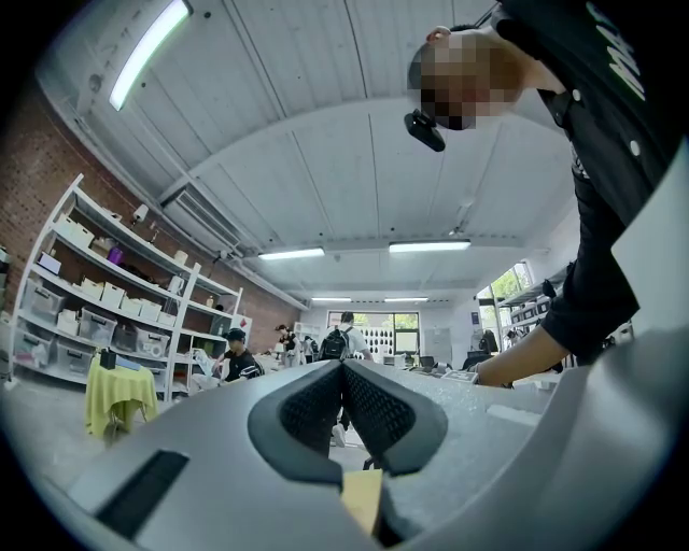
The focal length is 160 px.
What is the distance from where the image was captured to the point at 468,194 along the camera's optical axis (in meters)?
1.436

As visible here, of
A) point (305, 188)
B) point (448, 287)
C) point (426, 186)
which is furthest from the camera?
point (448, 287)

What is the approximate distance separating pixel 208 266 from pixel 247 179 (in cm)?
212.0

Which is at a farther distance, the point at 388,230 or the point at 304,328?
the point at 304,328

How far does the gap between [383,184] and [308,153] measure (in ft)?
3.054

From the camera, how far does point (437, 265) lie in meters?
3.309

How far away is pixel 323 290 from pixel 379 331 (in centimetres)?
274.4

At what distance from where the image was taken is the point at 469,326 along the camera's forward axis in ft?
15.734

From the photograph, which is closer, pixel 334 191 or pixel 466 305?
pixel 334 191

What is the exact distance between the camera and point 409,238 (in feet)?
8.658

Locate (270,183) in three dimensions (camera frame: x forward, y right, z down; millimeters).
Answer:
(1828, -932, -1205)

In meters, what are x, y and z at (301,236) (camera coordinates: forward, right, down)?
(2.824, -0.739, -0.730)

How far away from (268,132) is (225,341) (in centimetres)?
320.0

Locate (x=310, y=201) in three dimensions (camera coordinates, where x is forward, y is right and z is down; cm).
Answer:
(210.6, -44.9, -103.7)

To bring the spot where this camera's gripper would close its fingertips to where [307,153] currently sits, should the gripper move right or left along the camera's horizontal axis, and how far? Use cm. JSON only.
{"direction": "left", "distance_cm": 39.0}

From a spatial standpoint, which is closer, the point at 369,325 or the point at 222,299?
the point at 222,299

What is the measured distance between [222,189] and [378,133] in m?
2.163

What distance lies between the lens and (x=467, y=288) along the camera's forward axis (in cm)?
389.5

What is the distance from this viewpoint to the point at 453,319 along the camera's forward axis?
500.0 centimetres

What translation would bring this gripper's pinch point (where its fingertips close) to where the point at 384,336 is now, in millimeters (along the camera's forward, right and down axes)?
(5581, 1524, 2142)

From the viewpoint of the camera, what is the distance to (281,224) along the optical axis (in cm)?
255.5

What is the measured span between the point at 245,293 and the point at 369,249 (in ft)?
10.897

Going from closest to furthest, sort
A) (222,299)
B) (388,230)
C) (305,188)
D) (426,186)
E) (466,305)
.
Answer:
(426,186) → (305,188) → (388,230) → (222,299) → (466,305)

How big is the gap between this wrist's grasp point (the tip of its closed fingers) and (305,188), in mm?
2213

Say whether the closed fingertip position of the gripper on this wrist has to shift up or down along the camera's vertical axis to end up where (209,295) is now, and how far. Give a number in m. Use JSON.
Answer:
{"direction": "down", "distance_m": 0.333}

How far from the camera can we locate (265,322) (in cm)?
454.4

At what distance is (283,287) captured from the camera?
5.113 m
